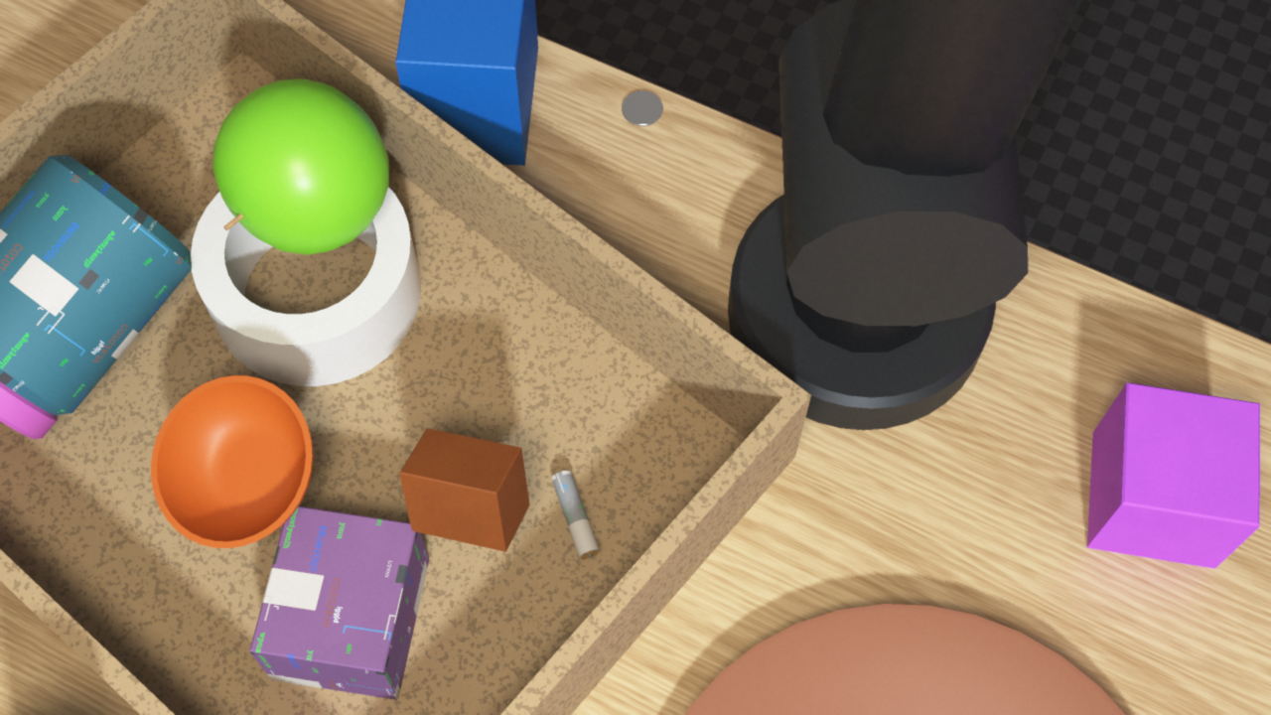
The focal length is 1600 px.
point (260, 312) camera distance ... 78.0cm
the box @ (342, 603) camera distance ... 71.2cm
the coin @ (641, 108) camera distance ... 89.3cm
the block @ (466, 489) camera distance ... 69.3cm
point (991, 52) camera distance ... 57.1cm
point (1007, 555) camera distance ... 78.2cm
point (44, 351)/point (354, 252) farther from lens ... point (354, 252)
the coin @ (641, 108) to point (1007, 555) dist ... 31.6cm
